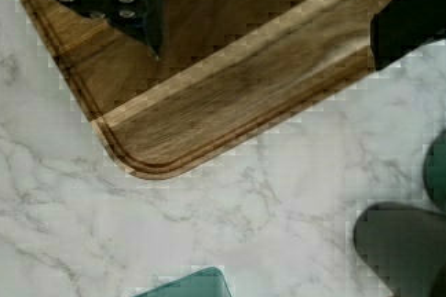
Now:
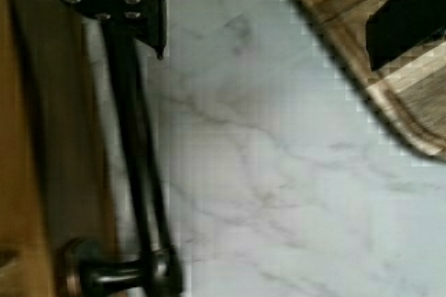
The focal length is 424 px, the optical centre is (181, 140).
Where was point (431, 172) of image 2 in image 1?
[137, 183]
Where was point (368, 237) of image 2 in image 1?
[92, 226]
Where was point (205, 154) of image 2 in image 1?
out of view
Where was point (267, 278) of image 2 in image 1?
[21, 253]
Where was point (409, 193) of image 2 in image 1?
[121, 197]
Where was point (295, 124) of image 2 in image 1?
[47, 142]
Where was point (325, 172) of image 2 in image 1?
[66, 179]
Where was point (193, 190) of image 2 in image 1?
out of view
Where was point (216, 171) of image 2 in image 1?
out of view
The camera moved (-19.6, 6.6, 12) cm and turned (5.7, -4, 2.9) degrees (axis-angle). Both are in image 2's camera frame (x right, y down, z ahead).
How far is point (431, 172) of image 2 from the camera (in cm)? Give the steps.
Match in image 1: (137, 183)
Lens distortion: small
With the camera's turn undone = (137, 183) rotated by (-5.7, 4, -2.9) degrees = (170, 227)
Shift in x = 170 - 431 = -261 px
Pixels from centre = 170 - 181 = -11 px
Depth = (focal length * move right - pixels from centre * move ahead) / shift = (424 * (-19.6) - (-11) * 12) / (-261) = (-8310.4 - (-132)) / (-261) = -8178.4 / (-261) = 31.3 cm
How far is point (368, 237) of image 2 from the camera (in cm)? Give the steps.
Match in image 1: (92, 226)
Lens distortion: small
With the camera's turn undone = (92, 226) rotated by (-5.7, 4, -2.9) degrees = (126, 273)
Shift in x = 126 - 368 = -242 px
Pixels from centre = 126 - 181 = -55 px
Depth = (focal length * move right - pixels from centre * move ahead) / shift = (424 * (-19.6) - (-55) * 12) / (-242) = (-8310.4 - (-660)) / (-242) = -7650.4 / (-242) = 31.6 cm
